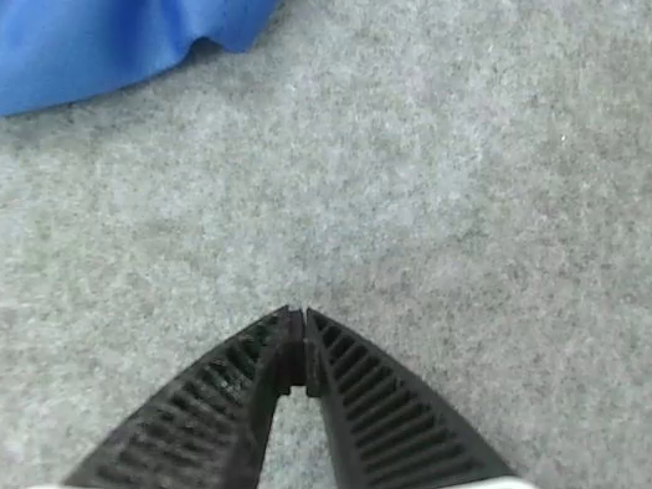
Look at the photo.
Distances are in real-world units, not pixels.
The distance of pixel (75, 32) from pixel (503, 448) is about 139 millimeters.
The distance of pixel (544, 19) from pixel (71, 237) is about 132 millimeters.
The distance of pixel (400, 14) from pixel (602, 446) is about 120 millimeters.
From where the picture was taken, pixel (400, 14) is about 145 millimeters away.
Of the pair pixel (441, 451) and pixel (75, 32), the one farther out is pixel (75, 32).
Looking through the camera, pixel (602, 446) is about 138 millimeters away.
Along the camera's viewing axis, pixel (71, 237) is 139 millimeters out.
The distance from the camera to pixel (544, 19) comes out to 147 millimeters.
